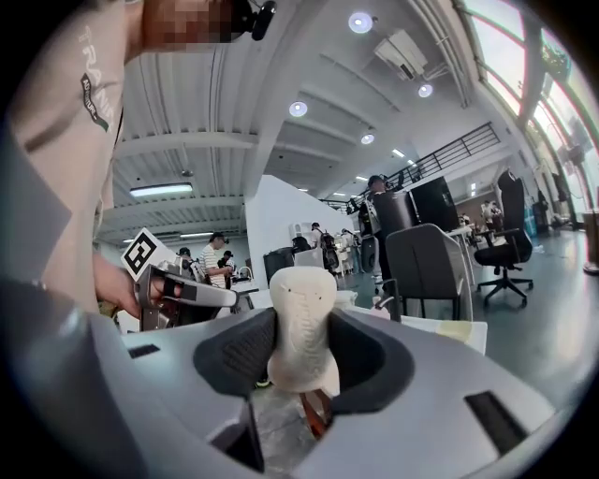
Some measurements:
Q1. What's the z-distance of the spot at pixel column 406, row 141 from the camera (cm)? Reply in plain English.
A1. The camera is separated from the spot at pixel column 406, row 141 by 451.2 cm.

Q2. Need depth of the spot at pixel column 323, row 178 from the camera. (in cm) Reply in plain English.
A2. The z-distance from the camera to the spot at pixel column 323, row 178 is 833.1 cm.

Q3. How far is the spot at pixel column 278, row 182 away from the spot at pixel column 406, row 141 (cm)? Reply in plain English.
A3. The straight-line distance between the spot at pixel column 278, row 182 and the spot at pixel column 406, row 141 is 575.6 cm.

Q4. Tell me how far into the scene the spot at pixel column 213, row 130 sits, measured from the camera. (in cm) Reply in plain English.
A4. The depth of the spot at pixel column 213, row 130 is 139.0 cm.

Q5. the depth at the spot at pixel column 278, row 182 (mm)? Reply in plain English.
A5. Relative to the camera, the spot at pixel column 278, row 182 sits at a depth of 4201 mm.

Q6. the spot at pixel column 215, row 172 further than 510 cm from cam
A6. no

